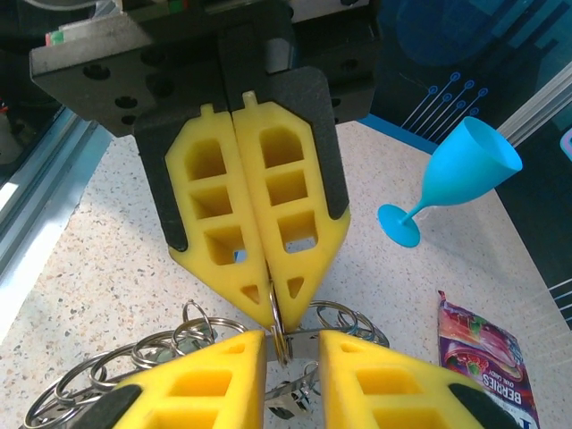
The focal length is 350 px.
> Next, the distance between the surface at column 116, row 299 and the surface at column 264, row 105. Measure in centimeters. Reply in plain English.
Just about 24.2cm.
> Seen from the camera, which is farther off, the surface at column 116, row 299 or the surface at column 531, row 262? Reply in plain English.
the surface at column 531, row 262
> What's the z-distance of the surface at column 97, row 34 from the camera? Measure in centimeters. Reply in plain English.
Roughly 9.2cm from the viewpoint.
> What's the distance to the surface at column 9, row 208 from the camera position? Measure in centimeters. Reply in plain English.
Around 27.9cm.
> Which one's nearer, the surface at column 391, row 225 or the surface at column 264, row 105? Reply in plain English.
The nearer one is the surface at column 264, row 105.
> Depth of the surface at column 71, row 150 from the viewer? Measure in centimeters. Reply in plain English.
Estimated at 34.5cm.
